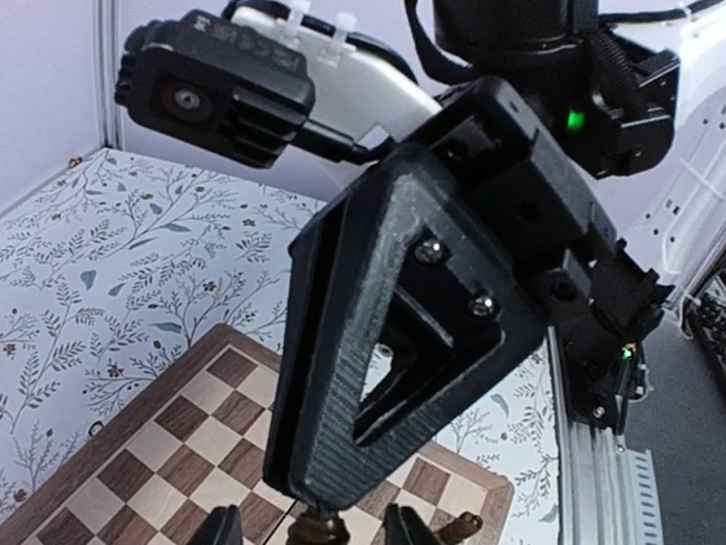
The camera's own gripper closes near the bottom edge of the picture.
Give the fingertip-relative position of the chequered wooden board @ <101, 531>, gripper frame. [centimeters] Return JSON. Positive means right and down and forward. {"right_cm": -13.6, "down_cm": 14.7, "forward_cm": 8.7}
